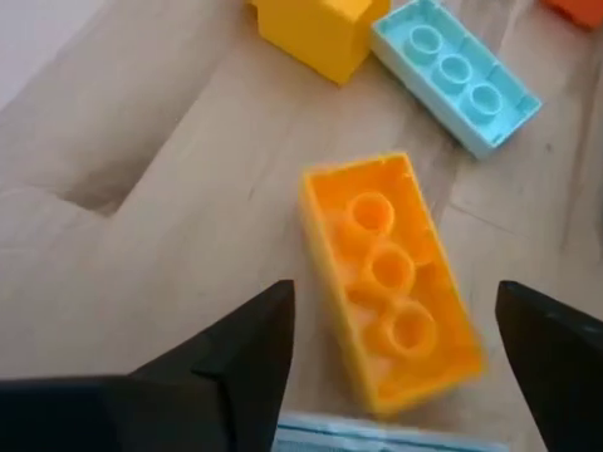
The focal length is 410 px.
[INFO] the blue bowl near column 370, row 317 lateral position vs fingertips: Not visible
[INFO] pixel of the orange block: column 388, row 295
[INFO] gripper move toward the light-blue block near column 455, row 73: 24 millimetres to the right, then 57 millimetres up, then 63 millimetres forward
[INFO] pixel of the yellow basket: Not in the image
